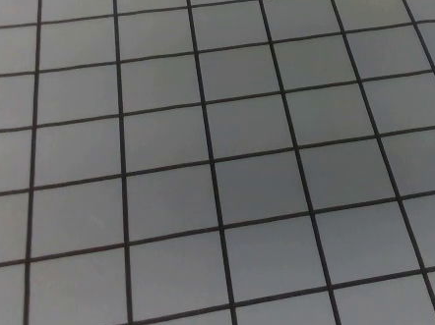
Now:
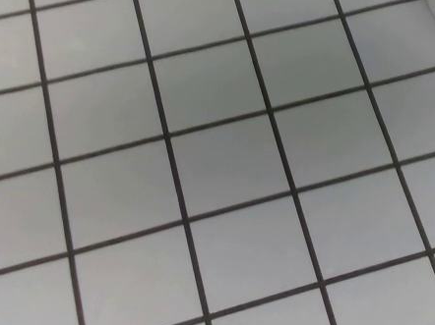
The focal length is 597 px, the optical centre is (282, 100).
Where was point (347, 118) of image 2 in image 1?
[403, 299]
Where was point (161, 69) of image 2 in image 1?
[232, 236]
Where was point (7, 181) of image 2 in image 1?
out of view
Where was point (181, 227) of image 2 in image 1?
out of view
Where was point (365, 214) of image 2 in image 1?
out of view
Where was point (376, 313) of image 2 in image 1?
out of view
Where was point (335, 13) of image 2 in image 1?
[392, 194]
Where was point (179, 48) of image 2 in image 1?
[249, 218]
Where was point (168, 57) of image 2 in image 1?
[238, 225]
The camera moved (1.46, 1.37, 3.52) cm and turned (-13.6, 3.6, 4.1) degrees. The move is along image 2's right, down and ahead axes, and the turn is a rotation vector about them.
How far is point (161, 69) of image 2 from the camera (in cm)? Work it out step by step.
Same point in image 1: (232, 236)
Lens distortion: small
Corrected for the turn = (232, 236) rotated by (13.6, -3.6, -4.1) degrees = (200, 97)
Disparity in x = 200 − 161 = 39 px
Pixels from centre = 200 − 282 = -82 px
Depth = (focal length × move right − pixels from centre × move ahead) ÷ disparity = (597 × 1.46 − (-82) × 3.52) ÷ 39 = (871.62 − (-288.64)) ÷ 39 = 1160.26 ÷ 39 = 29.8 cm
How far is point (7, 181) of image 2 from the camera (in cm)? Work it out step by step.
Same point in image 1: out of view, so can't triangulate
Depth ≈ 27.3 cm
